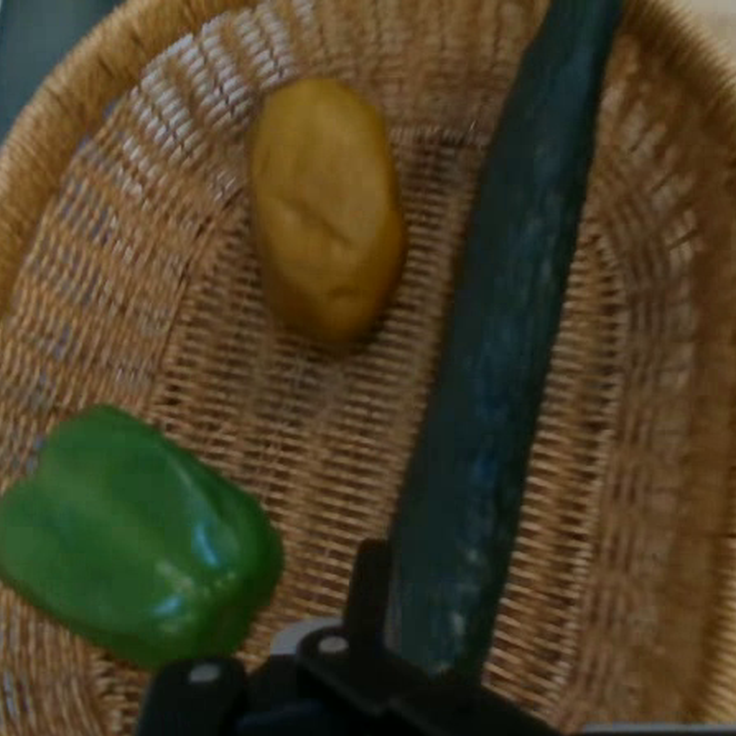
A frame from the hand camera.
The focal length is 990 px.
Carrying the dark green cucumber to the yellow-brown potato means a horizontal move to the left in the frame.
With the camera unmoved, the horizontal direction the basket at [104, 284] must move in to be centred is right.
